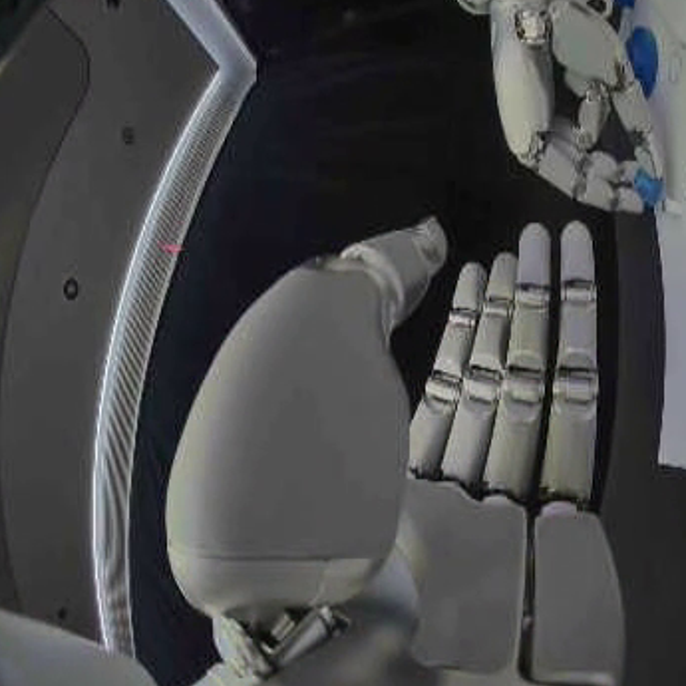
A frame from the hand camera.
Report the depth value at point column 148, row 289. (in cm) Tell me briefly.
About 90.3cm.

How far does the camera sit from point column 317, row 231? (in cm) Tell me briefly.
Point column 317, row 231 sits about 73.8cm away.

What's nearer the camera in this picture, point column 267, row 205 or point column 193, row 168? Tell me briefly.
Point column 267, row 205, by the look of it.

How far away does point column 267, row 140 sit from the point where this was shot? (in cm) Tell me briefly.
Its depth is about 97.1cm.

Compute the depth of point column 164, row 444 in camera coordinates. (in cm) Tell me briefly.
Maybe 81.1cm.

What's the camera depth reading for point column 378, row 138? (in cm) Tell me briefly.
Depth: 73.3cm.

